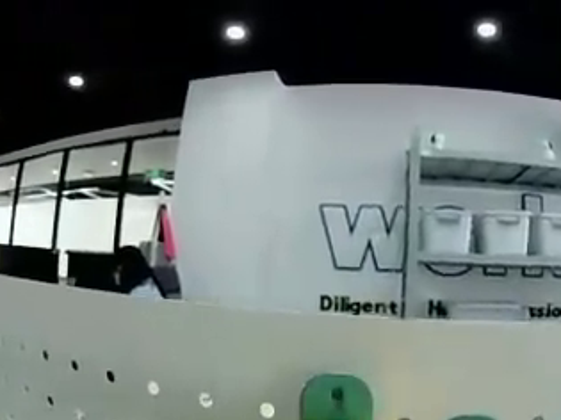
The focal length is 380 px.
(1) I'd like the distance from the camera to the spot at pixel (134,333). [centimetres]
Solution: ~14.8 cm
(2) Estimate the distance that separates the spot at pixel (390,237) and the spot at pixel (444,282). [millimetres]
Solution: ~467 mm
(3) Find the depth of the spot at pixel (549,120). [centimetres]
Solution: ~226.7 cm
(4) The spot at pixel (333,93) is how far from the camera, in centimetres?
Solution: ~272.8 cm
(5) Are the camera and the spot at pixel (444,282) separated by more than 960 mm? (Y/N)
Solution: Y
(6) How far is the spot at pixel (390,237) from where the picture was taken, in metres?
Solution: ~2.434 m
